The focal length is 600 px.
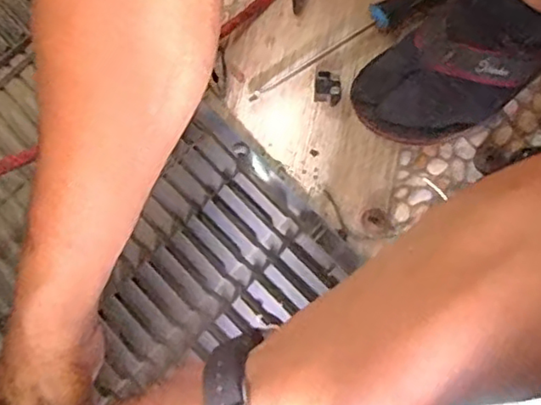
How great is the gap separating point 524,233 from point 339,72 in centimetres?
35.6

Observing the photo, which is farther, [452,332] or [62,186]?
[62,186]

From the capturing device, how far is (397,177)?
55.7cm

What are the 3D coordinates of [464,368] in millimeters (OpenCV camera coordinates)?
(78, 65, 259)

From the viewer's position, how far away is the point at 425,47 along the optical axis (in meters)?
0.528

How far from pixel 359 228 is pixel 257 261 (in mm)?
96

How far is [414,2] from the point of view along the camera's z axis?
569mm

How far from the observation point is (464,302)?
0.254 meters

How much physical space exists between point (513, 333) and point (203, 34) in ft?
0.654

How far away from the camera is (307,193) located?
1.826 ft

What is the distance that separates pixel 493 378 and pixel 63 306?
0.705ft

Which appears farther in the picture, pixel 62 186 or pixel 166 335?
pixel 166 335

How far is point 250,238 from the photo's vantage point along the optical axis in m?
0.539

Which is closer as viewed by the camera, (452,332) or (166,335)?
(452,332)

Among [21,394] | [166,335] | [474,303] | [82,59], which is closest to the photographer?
[474,303]

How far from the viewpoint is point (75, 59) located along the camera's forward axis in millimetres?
291

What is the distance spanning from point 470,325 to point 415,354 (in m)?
0.027

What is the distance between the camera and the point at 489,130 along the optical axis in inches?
22.21

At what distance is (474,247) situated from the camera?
0.263m

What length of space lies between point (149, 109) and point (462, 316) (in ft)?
0.589

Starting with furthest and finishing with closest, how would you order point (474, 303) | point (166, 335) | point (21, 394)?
point (166, 335), point (21, 394), point (474, 303)

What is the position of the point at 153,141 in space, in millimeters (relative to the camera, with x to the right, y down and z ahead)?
(-64, -35, 326)

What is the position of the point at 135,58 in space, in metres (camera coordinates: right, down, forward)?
(-0.068, -0.074, 0.296)
